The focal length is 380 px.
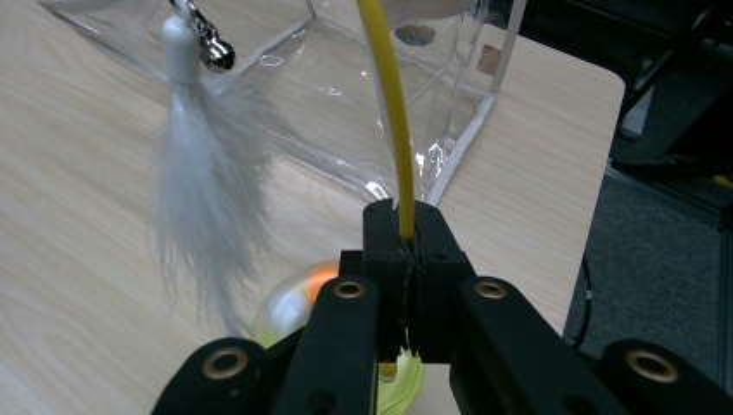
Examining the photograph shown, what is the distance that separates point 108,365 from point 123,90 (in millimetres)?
260

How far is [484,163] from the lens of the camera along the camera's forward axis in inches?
13.82

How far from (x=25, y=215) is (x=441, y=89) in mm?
381

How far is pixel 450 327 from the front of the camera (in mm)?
80

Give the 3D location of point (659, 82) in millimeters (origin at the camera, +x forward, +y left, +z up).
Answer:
(1476, -1163, 495)

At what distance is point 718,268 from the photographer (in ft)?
3.37

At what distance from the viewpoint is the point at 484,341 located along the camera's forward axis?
0.197 ft

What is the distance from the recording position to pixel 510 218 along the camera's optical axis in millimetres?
319

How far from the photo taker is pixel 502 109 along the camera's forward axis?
0.40 m

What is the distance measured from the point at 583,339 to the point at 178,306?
94.6cm

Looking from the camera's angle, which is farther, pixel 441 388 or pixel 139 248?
pixel 139 248

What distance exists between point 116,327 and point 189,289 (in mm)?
48

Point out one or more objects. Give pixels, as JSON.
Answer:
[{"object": "clear plastic pouch", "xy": [346, 104]}, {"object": "thin yellow wire", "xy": [386, 104]}, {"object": "small bell", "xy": [218, 56]}, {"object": "white feather tassel", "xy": [204, 182]}]

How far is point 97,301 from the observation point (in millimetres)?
251

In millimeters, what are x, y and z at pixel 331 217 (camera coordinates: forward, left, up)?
(304, 28, -8)

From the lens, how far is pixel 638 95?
1103 mm

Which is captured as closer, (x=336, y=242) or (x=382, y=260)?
(x=382, y=260)

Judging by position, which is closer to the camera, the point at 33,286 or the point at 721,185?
the point at 33,286
